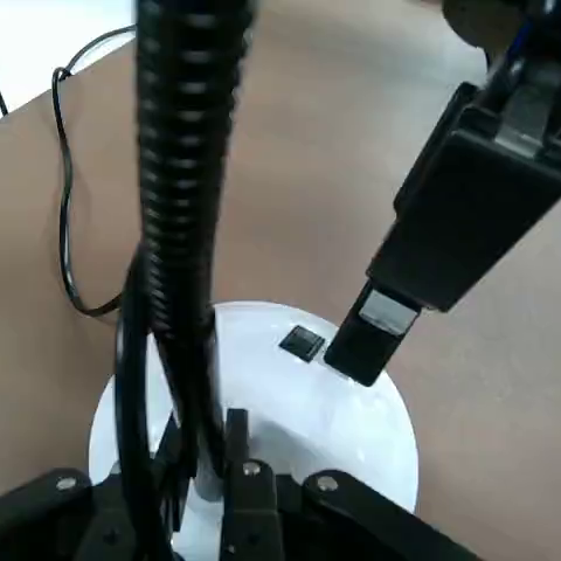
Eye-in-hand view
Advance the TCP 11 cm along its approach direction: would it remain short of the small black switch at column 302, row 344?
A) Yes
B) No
B) No
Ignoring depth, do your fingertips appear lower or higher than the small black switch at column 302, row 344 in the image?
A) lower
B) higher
A) lower
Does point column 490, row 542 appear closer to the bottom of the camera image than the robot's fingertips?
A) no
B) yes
B) yes
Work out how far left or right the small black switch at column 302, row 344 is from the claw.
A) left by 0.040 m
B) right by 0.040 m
B) right by 0.040 m
